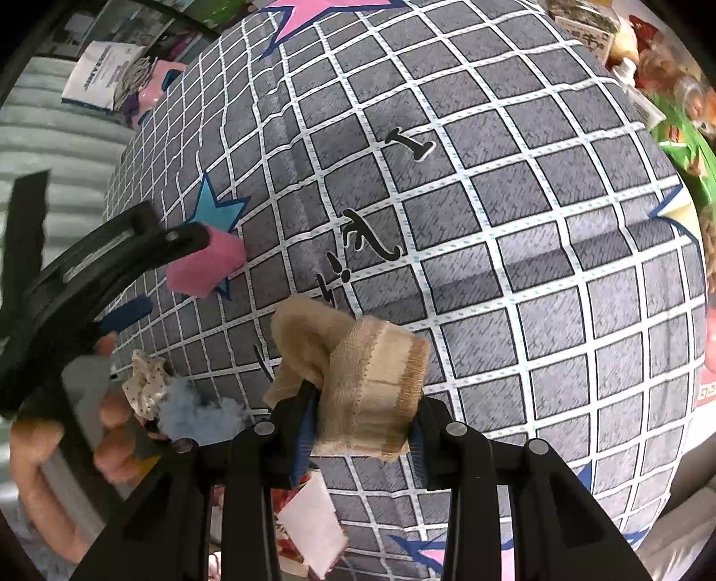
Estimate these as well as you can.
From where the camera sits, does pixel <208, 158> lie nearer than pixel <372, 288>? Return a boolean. false
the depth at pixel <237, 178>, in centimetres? 20.3 cm
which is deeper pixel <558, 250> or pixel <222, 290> pixel <222, 290>
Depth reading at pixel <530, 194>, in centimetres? 11.9 cm
